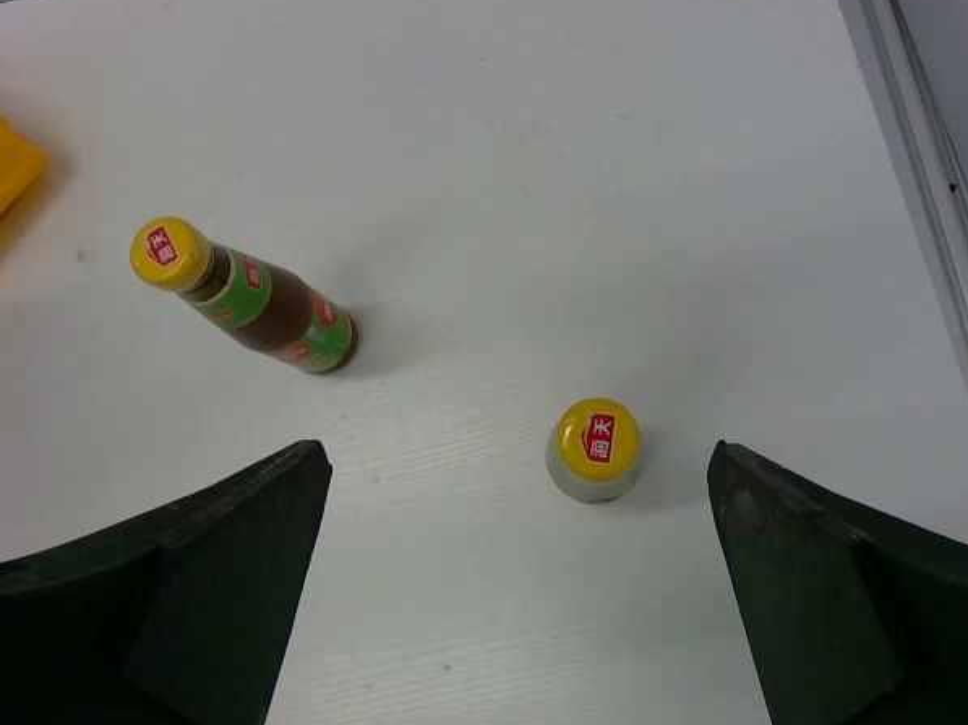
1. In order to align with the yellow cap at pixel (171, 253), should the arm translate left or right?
left
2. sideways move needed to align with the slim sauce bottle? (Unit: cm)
left 13.8 cm
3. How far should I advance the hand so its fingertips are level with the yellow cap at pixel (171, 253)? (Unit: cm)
14.0 cm
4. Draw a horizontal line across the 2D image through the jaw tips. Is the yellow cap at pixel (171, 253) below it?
no
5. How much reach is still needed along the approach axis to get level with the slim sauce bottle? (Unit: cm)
15.9 cm
